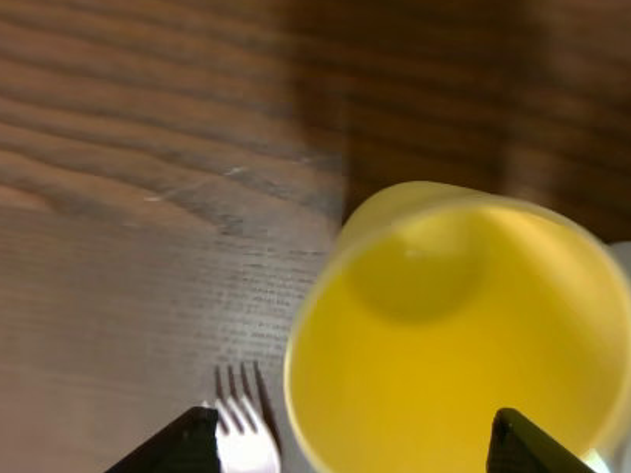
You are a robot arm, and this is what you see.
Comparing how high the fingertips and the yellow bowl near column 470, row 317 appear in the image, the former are lower.
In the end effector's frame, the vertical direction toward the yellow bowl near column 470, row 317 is down.
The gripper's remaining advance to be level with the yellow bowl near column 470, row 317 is 8.0cm.
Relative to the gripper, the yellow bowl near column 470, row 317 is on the right.
